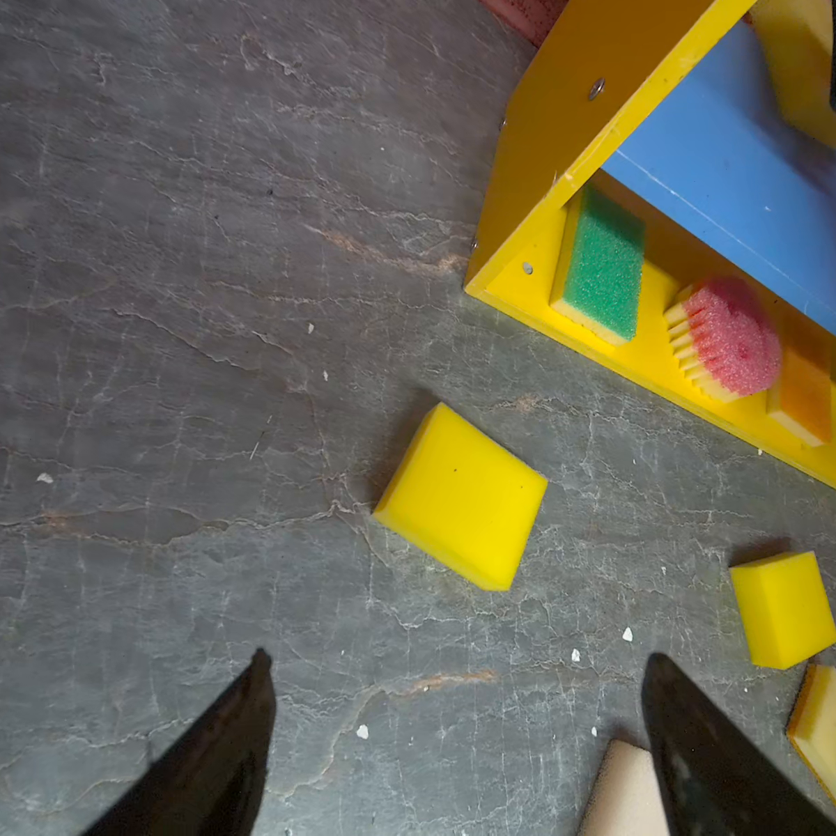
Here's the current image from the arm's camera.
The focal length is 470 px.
Input: Zoomed in at the top of this image and scrolling down, which of the green sponge @ x=602, y=276 or the yellow sponge @ x=461, y=495 comes into view first?
Output: the green sponge
Input: From the camera's point of view, which way should the gripper move to get away from the green sponge @ x=602, y=276, left or right?
Output: left
Input: Moving a pointer rightward across the image, is the yellow sponge @ x=461, y=495 reached after the green sponge @ x=602, y=276?
Output: no
